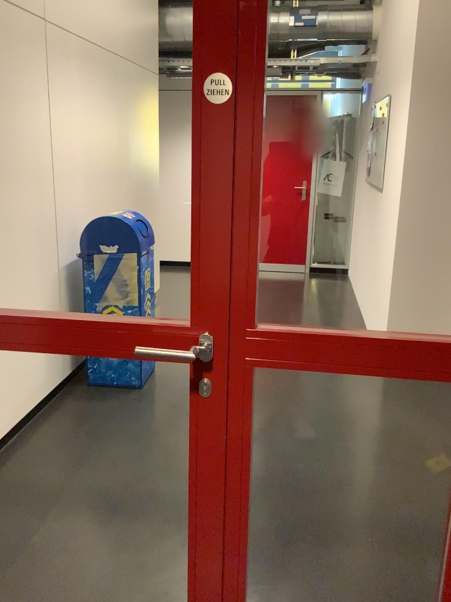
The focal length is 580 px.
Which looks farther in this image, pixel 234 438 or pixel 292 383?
pixel 292 383

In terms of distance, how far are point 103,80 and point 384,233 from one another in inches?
89.3

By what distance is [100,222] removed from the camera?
11.6 feet

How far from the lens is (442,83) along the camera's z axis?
3575mm

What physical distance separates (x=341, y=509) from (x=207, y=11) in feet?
6.83

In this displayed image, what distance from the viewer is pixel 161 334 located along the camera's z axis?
53.9 inches

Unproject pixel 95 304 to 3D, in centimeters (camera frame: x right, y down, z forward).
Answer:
(-81, 2, 363)

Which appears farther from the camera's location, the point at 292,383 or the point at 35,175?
the point at 292,383

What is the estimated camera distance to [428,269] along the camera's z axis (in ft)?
12.7

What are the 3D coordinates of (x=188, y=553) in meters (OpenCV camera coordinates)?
(-0.10, 0.66, 1.52)

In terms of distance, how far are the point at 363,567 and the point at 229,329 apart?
1347mm

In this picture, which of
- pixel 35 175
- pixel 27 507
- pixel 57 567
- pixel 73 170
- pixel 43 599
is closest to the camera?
pixel 43 599

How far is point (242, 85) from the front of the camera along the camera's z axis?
3.90 ft

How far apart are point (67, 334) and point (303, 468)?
1785mm

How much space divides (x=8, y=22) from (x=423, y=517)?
2916 mm

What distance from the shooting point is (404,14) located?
3.83m

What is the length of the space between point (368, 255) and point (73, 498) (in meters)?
2.84

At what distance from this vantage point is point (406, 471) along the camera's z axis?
2824 mm

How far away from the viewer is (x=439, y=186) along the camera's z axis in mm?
3724

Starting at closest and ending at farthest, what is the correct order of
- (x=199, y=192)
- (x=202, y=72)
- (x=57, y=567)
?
(x=202, y=72) < (x=199, y=192) < (x=57, y=567)

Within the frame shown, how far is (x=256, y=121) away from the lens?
121 centimetres

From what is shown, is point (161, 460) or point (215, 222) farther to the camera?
point (161, 460)

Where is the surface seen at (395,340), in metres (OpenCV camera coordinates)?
(0.38, 0.09, 1.31)
